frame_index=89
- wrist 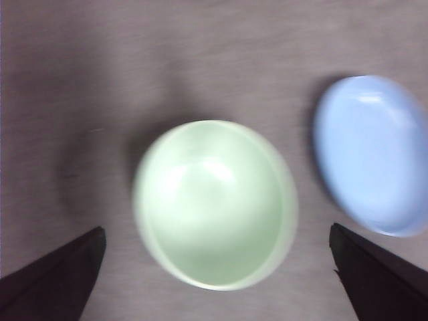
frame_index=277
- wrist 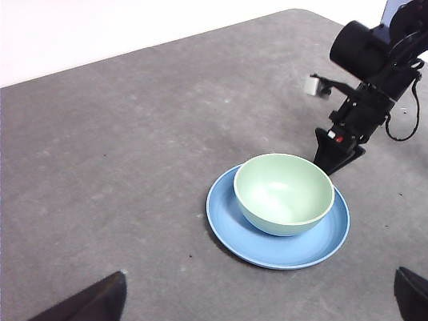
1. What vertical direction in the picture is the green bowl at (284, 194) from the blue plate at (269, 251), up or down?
up
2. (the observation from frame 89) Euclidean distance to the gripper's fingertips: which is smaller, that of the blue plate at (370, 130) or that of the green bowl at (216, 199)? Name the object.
green bowl
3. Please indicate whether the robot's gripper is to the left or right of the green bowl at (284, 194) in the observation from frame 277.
left
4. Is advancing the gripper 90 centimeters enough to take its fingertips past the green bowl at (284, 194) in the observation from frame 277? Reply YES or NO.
YES
